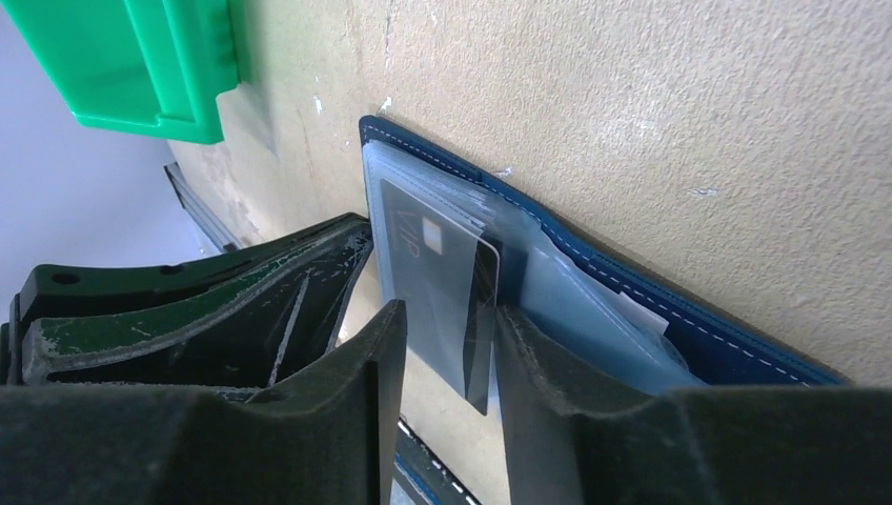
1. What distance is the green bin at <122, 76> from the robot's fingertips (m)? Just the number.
0.227
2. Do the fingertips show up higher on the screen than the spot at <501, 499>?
yes
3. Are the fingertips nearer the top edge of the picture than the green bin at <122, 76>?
no
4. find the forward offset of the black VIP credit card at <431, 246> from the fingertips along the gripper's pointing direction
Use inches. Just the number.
0.5
